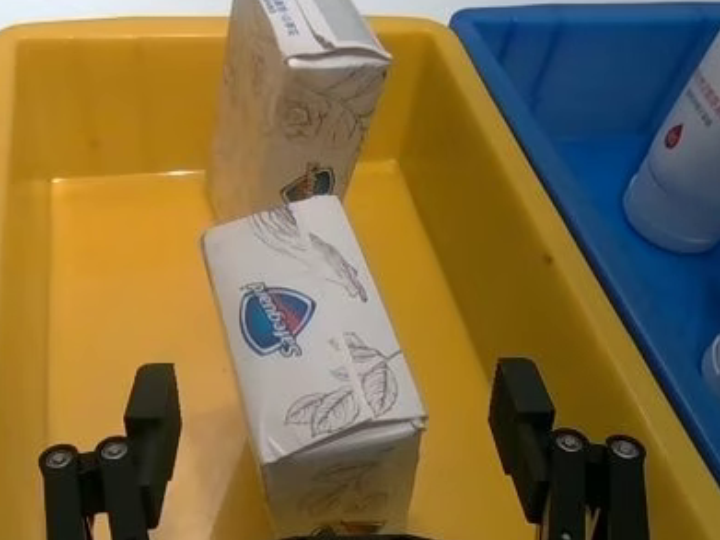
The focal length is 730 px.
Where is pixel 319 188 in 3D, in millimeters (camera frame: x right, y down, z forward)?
(-12, -24, 220)

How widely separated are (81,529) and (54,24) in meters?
0.23

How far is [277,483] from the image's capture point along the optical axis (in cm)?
14.4

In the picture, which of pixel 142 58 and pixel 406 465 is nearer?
pixel 406 465

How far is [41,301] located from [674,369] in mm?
220

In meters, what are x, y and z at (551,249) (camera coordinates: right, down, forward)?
(0.062, -0.006, 0.243)

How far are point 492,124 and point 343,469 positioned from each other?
0.18 m

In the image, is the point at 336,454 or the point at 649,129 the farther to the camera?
the point at 649,129

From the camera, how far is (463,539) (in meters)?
0.24

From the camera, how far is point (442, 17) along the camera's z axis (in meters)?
0.45

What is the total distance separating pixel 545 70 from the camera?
0.37 metres

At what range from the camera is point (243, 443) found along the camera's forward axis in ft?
0.83

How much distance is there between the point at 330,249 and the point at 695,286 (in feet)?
0.81

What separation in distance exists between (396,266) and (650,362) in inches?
5.11

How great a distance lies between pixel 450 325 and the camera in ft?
1.00

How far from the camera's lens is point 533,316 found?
0.831 feet

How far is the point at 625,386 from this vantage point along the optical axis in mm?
207

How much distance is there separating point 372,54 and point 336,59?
1.1cm

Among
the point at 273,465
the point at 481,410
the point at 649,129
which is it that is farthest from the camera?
the point at 649,129

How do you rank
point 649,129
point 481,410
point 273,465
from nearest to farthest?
1. point 273,465
2. point 481,410
3. point 649,129

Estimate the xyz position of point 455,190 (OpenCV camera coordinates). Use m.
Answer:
(0.039, -0.033, 0.308)

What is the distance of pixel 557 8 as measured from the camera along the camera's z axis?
351 millimetres

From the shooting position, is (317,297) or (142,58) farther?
(142,58)
